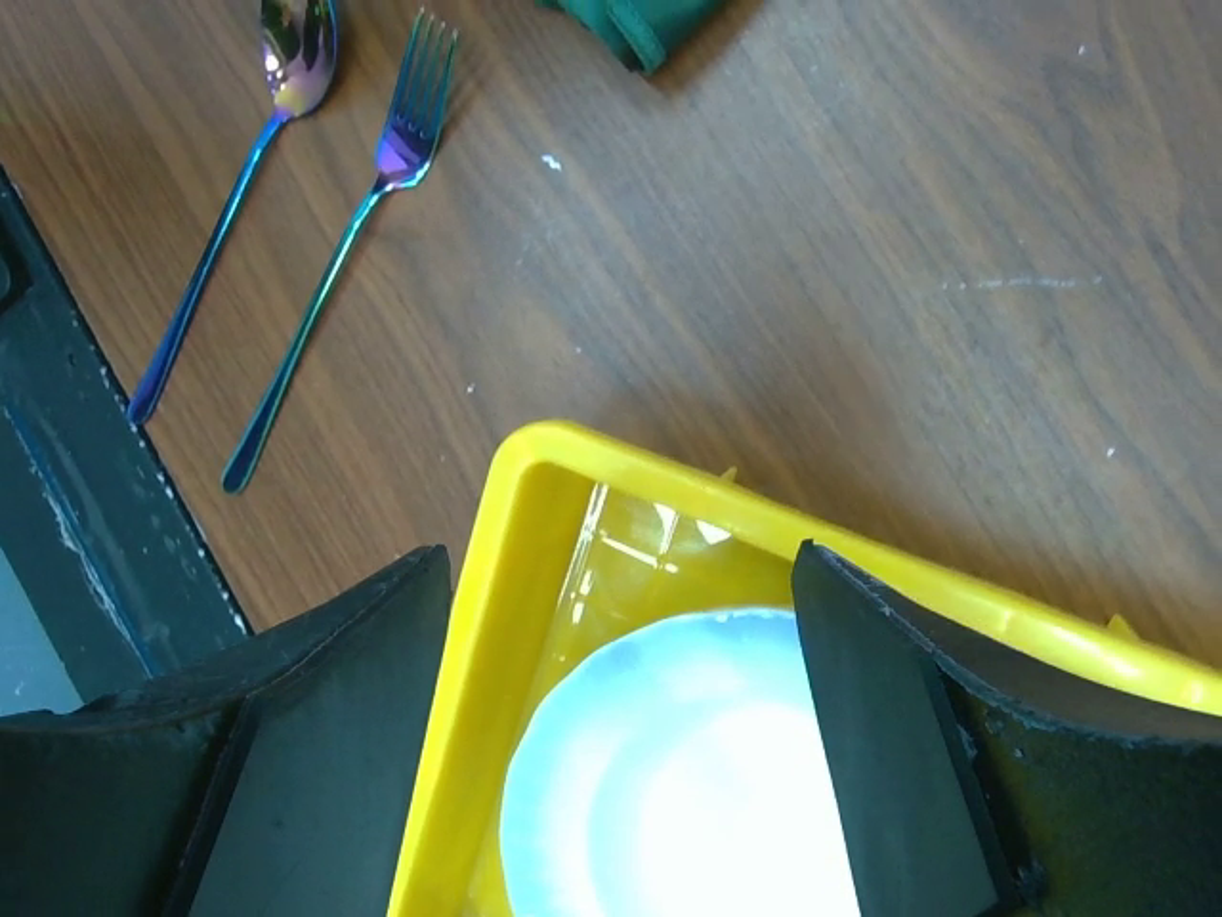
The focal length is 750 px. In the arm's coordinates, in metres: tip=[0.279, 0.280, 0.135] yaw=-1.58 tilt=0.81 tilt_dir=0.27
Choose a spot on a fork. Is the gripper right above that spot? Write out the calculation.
Fork: pixel (409, 138)
Going straight down, the gripper lands at: (682, 513)
Gap right in the image ≈ -0.117 m
Gap up in the image ≈ 0.128 m
Image right, in the arm's axes = (cos(yaw), sin(yaw)) = (cos(-1.58), sin(-1.58)) = (-0.009, -1.000)
Image up, in the arm's axes = (-sin(yaw), cos(yaw)) = (1.000, -0.009)
Move = gap right * image right + gap up * image up = -0.117 * (-0.009, -1.000) + 0.128 * (1.000, -0.009) = (0.129, 0.116) m
Target = tip + move = (0.279, 0.280) + (0.129, 0.116) = (0.408, 0.396) m
Length of the move = sqrt(0.129^2 + 0.116^2) = 0.173 m
Lined up (within 0.02 m)? 0.173 >= 0.02, so no
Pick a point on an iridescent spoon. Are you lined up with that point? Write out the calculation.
Iridescent spoon: pixel (291, 81)
Going straight down, the gripper lands at: (682, 513)
Gap right in the image ≈ -0.163 m
Gap up in the image ≈ 0.152 m
Image right, in the arm's axes = (cos(yaw), sin(yaw)) = (cos(-1.58), sin(-1.58)) = (-0.009, -1.000)
Image up, in the arm's axes = (-sin(yaw), cos(yaw)) = (1.000, -0.009)
Move = gap right * image right + gap up * image up = -0.163 * (-0.009, -1.000) + 0.152 * (1.000, -0.009) = (0.153, 0.162) m
Target = tip + move = (0.279, 0.280) + (0.153, 0.162) = (0.432, 0.442) m
Length of the move = sqrt(0.153^2 + 0.162^2) = 0.223 m
Lined up (within 0.02 m)? 0.223 >= 0.02, so no
